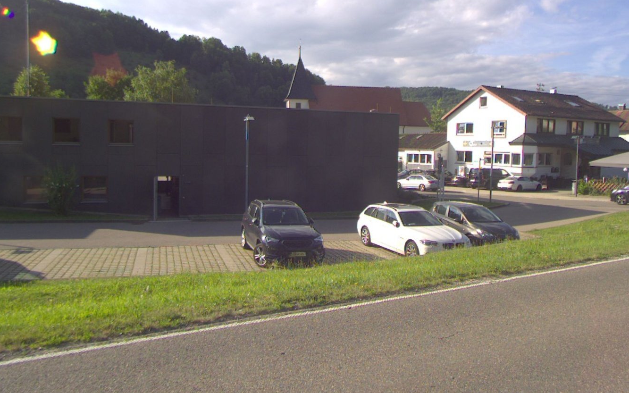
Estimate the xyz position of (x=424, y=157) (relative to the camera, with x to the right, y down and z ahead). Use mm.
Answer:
(12942, -4407, 55086)

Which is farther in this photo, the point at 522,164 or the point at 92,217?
the point at 522,164

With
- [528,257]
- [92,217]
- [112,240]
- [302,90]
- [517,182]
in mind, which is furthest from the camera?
[302,90]

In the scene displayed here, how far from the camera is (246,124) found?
22590 millimetres

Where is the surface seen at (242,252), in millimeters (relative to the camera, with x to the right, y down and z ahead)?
(-2205, 1647, 14283)

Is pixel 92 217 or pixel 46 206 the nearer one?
pixel 92 217

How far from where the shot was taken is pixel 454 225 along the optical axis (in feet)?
48.4

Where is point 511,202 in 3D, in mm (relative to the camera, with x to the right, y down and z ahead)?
(12007, 294, 28827)

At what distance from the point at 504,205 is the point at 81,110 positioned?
76.6ft

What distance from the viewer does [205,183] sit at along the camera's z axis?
2469cm

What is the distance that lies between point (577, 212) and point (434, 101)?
50555 millimetres

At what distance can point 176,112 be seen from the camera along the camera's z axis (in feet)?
78.1

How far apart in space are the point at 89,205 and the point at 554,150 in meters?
44.9

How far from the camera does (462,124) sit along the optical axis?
52402 millimetres

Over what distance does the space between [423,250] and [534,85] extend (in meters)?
55.4

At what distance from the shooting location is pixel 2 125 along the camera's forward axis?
966 inches

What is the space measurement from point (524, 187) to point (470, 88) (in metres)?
13.9

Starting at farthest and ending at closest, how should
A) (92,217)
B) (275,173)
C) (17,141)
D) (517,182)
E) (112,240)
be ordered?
(517,182) → (275,173) → (17,141) → (92,217) → (112,240)

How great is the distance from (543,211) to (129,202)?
70.3 ft

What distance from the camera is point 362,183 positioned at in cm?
2765

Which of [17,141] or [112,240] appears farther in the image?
[17,141]

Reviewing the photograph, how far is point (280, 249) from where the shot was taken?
12659 millimetres

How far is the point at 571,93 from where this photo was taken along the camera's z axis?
56.5 meters
